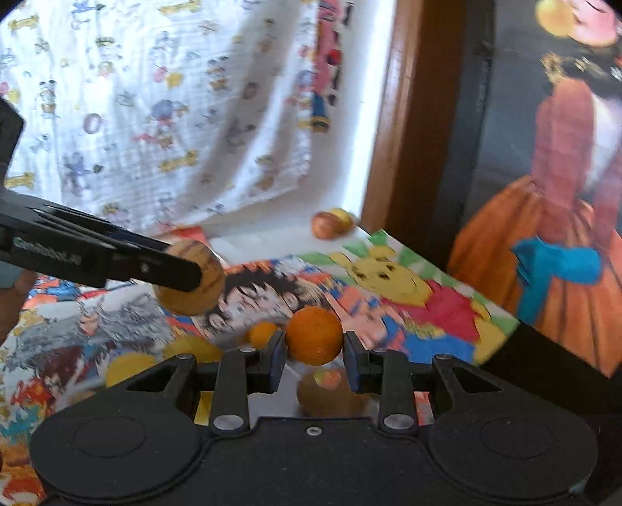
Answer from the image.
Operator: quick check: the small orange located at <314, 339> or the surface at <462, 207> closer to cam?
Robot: The small orange located at <314, 339>
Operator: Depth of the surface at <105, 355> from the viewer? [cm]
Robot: 24.2 centimetres
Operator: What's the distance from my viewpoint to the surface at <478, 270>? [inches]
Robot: 27.1 inches
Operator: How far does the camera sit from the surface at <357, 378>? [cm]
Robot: 9.7 centimetres
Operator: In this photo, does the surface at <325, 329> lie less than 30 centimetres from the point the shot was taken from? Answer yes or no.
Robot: Yes
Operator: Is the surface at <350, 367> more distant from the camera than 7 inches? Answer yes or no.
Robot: No
